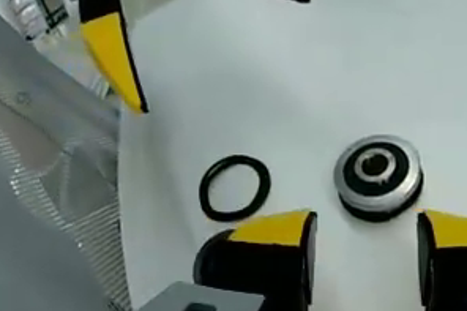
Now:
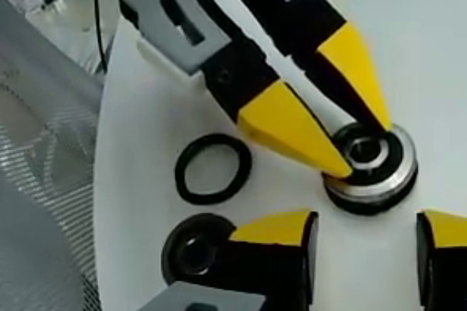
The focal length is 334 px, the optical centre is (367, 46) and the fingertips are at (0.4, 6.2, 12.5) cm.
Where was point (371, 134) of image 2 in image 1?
[379, 148]
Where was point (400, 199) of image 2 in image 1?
[408, 206]
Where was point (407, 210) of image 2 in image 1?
[413, 216]
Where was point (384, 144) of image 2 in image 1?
[391, 157]
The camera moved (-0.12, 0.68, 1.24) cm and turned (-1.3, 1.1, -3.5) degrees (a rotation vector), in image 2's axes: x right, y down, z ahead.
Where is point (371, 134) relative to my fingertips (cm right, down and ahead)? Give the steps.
In image 1: (379, 148)
Lens distortion: small
Corrected for the turn = (379, 148) rotated by (1.3, -1.1, 3.5) degrees = (367, 140)
Shift in y = 140 - 134 = 6 px, too small to triangulate
Estimated depth ~ 14.3 cm
Right of the camera = (x - centre x) * depth / focal length = (371 - 367) * 14.3 / 334 = 0.2 cm
Down from the camera = (y - centre y) * depth / focal length = (134 - 46) * 14.3 / 334 = 3.8 cm
Offset = (right, down, depth) - fingertips = (0.2, 3.8, 14.3) - (0.4, 6.2, 12.5) = (-0.2, -2.4, 1.8) cm
Would the fingertips close on that exact spot? no
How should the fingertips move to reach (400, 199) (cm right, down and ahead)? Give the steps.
In image 1: (408, 206)
Lens distortion: too large to triangulate
Estimated depth ~ 13.2 cm
Right of the camera ~ 1.4 cm
Down from the camera ~ 6.5 cm
Offset = (right, down, depth) - fingertips = (1.4, 6.5, 13.2) - (0.4, 6.2, 12.5) = (1.0, 0.3, 0.7) cm
Would the fingertips close on that exact spot? maybe
